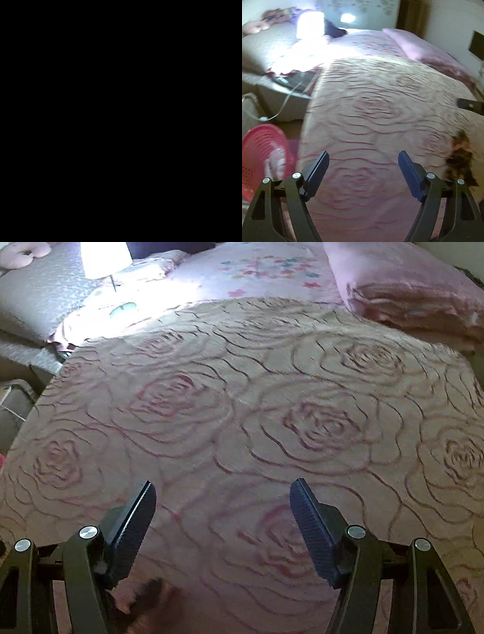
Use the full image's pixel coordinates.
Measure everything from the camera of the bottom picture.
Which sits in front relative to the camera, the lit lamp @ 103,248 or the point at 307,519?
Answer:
The point at 307,519 is the nearer one.
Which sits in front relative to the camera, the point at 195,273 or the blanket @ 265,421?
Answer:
The blanket @ 265,421 is the nearer one.
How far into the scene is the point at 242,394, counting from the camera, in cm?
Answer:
Its depth is about 21.9 centimeters.
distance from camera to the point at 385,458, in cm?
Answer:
Roughly 17.1 centimeters.
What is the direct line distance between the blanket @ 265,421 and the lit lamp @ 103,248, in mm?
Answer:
It's about 758 millimeters.
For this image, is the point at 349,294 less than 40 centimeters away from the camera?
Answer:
Nope
